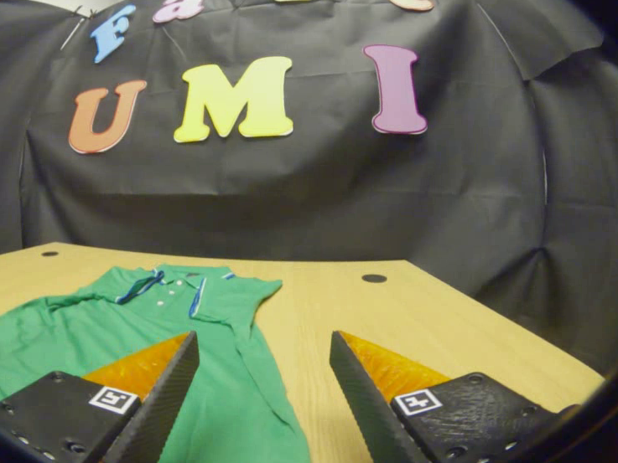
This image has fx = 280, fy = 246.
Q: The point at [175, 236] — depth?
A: approximately 0.664 meters
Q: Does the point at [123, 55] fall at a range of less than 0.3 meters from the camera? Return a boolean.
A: false
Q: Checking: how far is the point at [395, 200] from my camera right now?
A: approximately 0.657 meters
